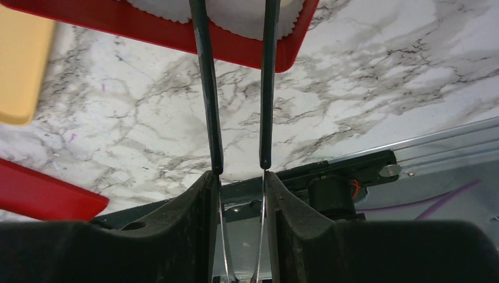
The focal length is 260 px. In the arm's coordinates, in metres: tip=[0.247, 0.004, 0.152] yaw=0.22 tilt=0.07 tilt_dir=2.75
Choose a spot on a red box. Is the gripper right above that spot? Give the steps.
Red box: at (109, 16)
Spot straight below the gripper: (253, 52)
Error right in the image: about -0.100 m
Error up in the image: about 0.050 m
Image right, in the arm's axes = (cos(yaw), sin(yaw)) = (cos(0.22), sin(0.22)) = (0.976, 0.218)
Image up, in the arm's axes = (-sin(yaw), cos(yaw)) = (-0.218, 0.976)
Move = error right * image right + error up * image up = -0.100 * (0.976, 0.218) + 0.050 * (-0.218, 0.976) = (-0.109, 0.027) m
Goal = tip + move = (0.247, 0.004) + (-0.109, 0.027) = (0.138, 0.031) m
Distance to move = sqrt((-0.109)^2 + 0.027^2) = 0.112 m
Lined up (within 0.02 m)? 0.112 >= 0.02, so no
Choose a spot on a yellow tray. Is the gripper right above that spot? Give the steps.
Yellow tray: at (26, 29)
Spot straight below the gripper: (253, 52)
Error right in the image: about -0.209 m
Error up in the image: about 0.022 m
Image right, in the arm's axes = (cos(yaw), sin(yaw)) = (cos(0.22), sin(0.22)) = (0.976, 0.218)
Image up, in the arm's axes = (-sin(yaw), cos(yaw)) = (-0.218, 0.976)
Move = error right * image right + error up * image up = -0.209 * (0.976, 0.218) + 0.022 * (-0.218, 0.976) = (-0.209, -0.024) m
Goal = tip + move = (0.247, 0.004) + (-0.209, -0.024) = (0.038, -0.020) m
Distance to move = sqrt((-0.209)^2 + (-0.024)^2) = 0.210 m
Lined up (within 0.02 m)? 0.210 >= 0.02, so no
